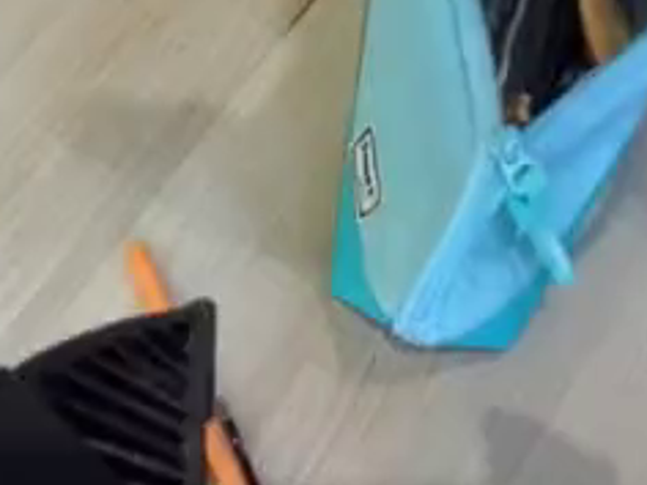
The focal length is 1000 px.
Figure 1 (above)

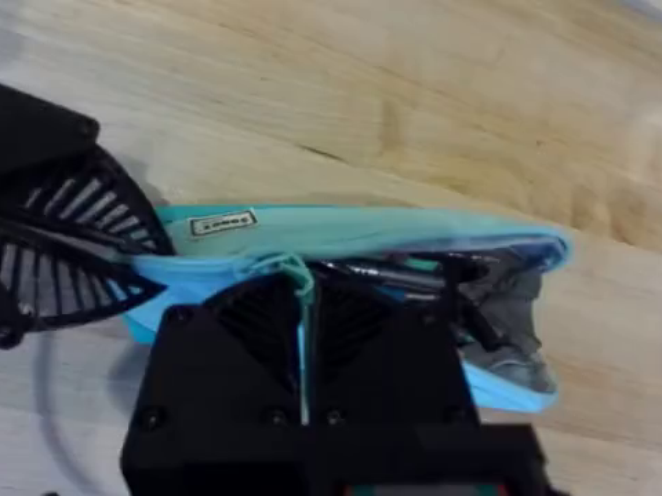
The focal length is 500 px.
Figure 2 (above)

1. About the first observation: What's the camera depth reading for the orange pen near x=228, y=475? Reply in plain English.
I'd estimate 14.9 inches.
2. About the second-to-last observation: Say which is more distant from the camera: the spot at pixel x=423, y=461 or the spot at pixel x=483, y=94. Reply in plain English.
The spot at pixel x=423, y=461, by depth.
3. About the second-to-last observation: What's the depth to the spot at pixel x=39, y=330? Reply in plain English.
I'd estimate 15.8 inches.
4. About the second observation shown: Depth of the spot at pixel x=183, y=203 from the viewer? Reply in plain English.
Roughly 11.3 inches from the viewpoint.
